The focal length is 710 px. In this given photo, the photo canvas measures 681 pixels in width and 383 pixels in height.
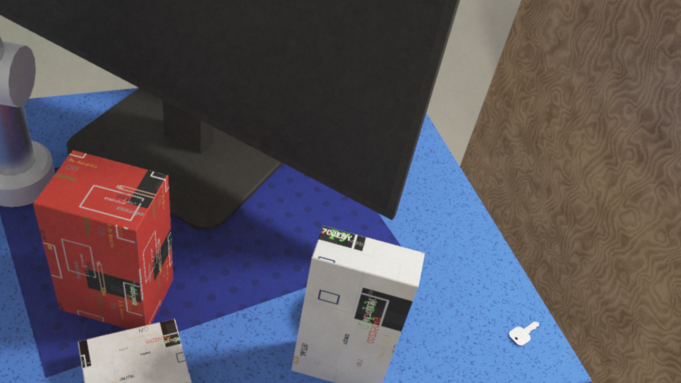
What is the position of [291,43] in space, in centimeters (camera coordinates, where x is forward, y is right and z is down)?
(65.8, -4.5, -13.7)

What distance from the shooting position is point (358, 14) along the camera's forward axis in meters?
0.601

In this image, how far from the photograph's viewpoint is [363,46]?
618 millimetres

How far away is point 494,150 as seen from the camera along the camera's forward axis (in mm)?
1191

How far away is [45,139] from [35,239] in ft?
0.504

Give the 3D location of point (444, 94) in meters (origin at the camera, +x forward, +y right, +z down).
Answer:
(2.246, 0.327, -0.306)

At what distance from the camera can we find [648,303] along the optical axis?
2.970ft

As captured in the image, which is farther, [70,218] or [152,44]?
[152,44]

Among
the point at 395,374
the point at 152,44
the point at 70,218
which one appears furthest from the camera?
the point at 152,44

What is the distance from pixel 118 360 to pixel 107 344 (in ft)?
0.064

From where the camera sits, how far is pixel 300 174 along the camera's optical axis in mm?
864

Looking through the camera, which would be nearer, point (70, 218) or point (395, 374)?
point (70, 218)

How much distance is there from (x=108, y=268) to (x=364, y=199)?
0.855 feet

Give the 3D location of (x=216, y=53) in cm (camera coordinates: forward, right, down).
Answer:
(71.8, -12.5, -13.9)

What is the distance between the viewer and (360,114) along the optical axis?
26.28 inches

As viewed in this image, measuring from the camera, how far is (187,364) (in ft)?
2.205

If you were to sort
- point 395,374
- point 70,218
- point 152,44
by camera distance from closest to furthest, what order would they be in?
point 70,218
point 395,374
point 152,44

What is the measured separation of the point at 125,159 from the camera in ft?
2.713

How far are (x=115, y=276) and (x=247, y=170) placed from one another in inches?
9.91

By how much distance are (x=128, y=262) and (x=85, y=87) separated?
1.562 meters

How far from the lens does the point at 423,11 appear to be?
22.32 inches

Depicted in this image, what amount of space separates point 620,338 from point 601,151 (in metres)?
0.254
